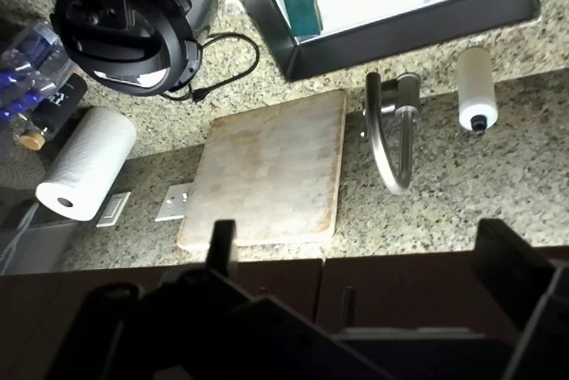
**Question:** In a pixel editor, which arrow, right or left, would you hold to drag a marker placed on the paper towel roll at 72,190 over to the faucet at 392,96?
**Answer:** right

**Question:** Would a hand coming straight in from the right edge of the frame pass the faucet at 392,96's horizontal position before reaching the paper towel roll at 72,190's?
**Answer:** yes

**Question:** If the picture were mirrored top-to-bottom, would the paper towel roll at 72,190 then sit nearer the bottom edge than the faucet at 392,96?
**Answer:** no

